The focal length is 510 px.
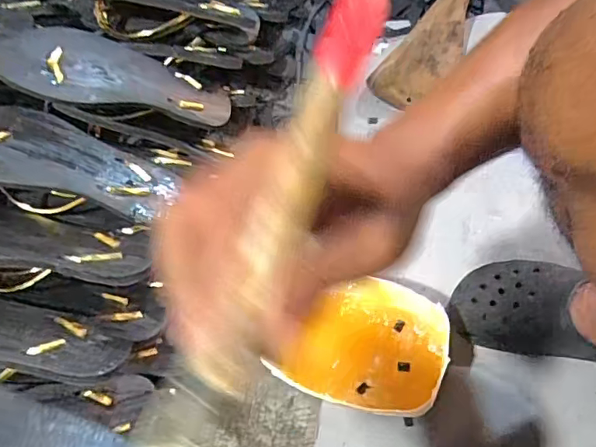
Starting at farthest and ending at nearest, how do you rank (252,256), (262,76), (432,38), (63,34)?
(262,76) → (432,38) → (63,34) → (252,256)

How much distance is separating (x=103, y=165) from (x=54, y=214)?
2.91 inches

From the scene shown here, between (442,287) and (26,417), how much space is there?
21.19 inches

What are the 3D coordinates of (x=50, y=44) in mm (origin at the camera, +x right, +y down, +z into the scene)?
(-267, -197, 591)

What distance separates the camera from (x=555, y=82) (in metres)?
0.198

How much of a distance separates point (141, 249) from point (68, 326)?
93mm

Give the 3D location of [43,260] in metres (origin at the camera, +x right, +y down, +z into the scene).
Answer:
(-0.234, 0.034, 0.512)

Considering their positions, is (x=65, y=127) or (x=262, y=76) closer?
(x=65, y=127)

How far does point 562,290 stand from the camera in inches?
20.73

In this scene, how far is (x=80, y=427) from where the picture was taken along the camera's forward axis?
21.6cm

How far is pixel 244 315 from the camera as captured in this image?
0.164 metres

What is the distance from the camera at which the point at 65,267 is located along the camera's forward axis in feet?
1.685

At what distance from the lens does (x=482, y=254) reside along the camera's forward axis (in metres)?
0.643

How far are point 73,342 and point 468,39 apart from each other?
615mm

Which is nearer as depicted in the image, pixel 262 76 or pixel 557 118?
pixel 557 118

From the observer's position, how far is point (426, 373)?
1.853ft

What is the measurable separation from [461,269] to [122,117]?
460mm

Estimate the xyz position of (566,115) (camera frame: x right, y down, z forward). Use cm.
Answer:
(10.7, -4.3, 19.2)

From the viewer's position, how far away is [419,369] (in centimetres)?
56.8

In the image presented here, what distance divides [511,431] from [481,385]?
2.19 inches

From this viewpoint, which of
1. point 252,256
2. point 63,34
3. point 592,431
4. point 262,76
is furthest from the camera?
point 262,76

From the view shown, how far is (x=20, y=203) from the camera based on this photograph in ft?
1.890

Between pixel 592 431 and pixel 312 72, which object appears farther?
pixel 312 72
